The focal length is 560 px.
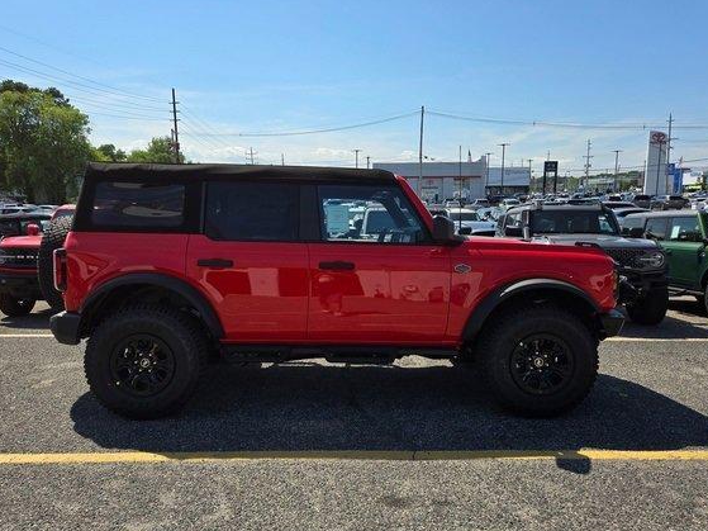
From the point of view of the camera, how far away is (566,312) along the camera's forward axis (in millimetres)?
4484

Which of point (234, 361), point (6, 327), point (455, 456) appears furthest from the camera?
point (6, 327)

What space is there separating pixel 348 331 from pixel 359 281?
40 centimetres

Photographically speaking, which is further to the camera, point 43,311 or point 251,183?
point 43,311

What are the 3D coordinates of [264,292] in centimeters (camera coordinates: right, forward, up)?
(-68, 421, -20)

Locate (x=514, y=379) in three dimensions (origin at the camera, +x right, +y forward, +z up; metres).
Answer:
(1.24, 4.34, -0.88)

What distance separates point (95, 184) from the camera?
4273 mm

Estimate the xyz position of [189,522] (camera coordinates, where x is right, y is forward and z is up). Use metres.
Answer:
(-0.86, 2.88, -1.34)

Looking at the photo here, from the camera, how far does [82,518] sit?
9.47 feet

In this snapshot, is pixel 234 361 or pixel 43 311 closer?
pixel 234 361

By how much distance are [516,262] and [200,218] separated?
2.45 meters

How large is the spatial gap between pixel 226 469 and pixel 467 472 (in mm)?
1514

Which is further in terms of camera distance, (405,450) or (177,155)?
(177,155)

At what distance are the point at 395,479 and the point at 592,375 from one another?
192 cm

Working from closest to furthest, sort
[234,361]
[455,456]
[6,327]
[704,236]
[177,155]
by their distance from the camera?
[455,456]
[234,361]
[6,327]
[704,236]
[177,155]

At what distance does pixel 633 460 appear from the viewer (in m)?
3.67

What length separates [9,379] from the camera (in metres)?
5.19

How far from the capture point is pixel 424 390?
16.6ft

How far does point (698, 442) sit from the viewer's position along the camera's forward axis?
156 inches

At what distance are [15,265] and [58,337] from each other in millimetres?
4355

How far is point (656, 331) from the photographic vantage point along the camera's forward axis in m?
7.70

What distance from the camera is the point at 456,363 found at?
475 cm

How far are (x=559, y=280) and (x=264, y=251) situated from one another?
2.29m
